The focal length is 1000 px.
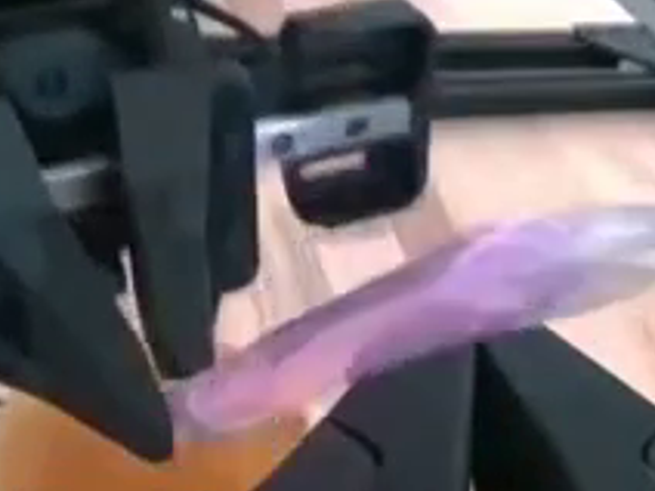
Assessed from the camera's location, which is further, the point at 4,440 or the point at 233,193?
the point at 4,440

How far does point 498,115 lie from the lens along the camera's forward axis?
2.027ft

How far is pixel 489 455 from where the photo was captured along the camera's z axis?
0.292 feet

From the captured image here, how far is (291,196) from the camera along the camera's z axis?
246mm

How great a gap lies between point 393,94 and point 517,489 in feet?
0.56

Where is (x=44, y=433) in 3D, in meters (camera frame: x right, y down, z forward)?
(-0.073, 0.049, 0.269)

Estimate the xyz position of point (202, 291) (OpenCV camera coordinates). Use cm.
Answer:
(-2.2, 0.8, 18.1)

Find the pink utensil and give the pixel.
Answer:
(461, 297)

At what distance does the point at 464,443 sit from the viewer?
7.3cm

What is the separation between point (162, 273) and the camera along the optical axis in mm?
180

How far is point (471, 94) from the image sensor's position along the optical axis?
0.61 m

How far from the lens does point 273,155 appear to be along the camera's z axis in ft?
0.78

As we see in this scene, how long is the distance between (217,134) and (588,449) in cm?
14.2

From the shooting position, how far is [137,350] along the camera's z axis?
16.3 centimetres

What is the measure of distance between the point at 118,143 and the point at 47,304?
0.04 m

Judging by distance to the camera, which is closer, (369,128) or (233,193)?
(233,193)
